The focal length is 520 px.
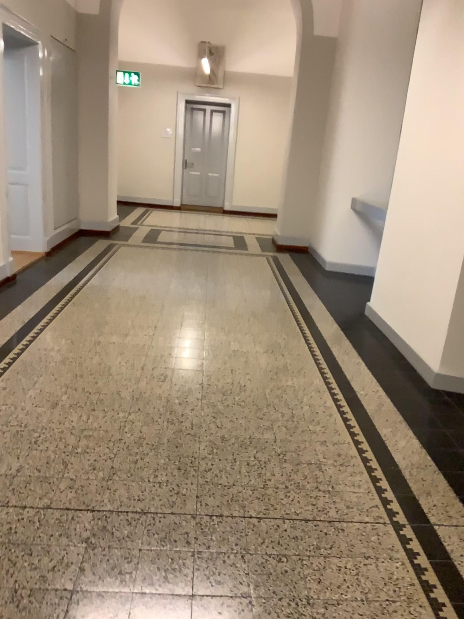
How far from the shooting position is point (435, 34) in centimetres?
377

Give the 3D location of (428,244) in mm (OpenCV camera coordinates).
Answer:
(1417, -461, 3758)

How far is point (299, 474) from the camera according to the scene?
2.46 meters

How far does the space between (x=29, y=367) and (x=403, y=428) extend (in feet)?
7.60

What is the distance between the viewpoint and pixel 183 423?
281 centimetres

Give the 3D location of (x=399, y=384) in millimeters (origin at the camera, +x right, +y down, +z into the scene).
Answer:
(1113, 515, 3469)

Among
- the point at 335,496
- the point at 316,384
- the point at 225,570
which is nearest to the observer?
the point at 225,570

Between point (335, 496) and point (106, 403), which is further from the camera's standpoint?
point (106, 403)

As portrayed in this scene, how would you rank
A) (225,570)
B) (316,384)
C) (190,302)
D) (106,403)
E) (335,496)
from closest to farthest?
(225,570), (335,496), (106,403), (316,384), (190,302)

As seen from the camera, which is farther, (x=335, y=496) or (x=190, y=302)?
(x=190, y=302)

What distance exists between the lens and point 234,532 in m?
2.05

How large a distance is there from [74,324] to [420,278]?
106 inches

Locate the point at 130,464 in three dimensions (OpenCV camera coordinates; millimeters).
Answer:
(-479, 731, 2414)

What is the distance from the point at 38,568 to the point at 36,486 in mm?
465

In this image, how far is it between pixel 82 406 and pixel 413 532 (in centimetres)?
179

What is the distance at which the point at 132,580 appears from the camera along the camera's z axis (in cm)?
178

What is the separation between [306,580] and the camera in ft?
6.06

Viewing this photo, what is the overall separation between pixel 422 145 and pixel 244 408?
242 centimetres

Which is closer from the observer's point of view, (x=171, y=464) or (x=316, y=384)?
(x=171, y=464)

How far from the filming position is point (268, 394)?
10.6 feet

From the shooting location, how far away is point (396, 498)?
2.33 meters

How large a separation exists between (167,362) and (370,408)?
4.48 ft

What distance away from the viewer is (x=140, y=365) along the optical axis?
346 cm
